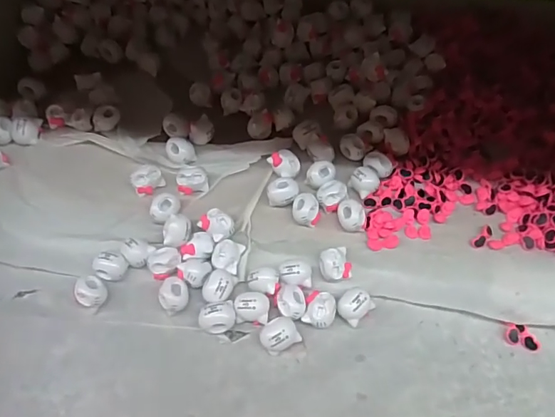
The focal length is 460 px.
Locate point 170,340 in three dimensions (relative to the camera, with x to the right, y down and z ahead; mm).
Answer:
(-77, 95, 334)

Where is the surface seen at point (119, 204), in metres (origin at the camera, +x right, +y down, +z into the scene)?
(-0.131, -0.004, 0.384)

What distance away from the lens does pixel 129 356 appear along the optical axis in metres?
0.329

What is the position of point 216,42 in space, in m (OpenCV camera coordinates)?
(-0.063, -0.174, 0.482)

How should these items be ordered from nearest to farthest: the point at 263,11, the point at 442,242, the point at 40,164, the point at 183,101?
1. the point at 442,242
2. the point at 40,164
3. the point at 183,101
4. the point at 263,11

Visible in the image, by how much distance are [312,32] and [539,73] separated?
228 mm

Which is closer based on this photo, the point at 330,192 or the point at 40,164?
the point at 330,192

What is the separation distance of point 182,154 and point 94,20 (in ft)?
0.704

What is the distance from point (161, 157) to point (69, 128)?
9.4 cm

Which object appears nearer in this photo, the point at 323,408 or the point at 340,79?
the point at 323,408

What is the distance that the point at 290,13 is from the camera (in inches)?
19.16

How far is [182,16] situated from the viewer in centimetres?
50.6

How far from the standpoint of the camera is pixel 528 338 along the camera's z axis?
0.326 m

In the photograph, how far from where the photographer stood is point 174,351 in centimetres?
32.9

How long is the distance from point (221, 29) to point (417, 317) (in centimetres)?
35.6

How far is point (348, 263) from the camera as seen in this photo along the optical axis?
0.350 m

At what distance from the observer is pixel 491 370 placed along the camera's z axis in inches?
12.59

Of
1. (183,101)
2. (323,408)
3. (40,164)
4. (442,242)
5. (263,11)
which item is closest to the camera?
(323,408)

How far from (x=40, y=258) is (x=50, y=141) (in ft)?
0.368

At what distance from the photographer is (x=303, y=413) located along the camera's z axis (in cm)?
30.3

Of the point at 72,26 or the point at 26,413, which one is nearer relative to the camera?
the point at 26,413

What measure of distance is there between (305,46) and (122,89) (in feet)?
0.631

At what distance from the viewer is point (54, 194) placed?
391 mm
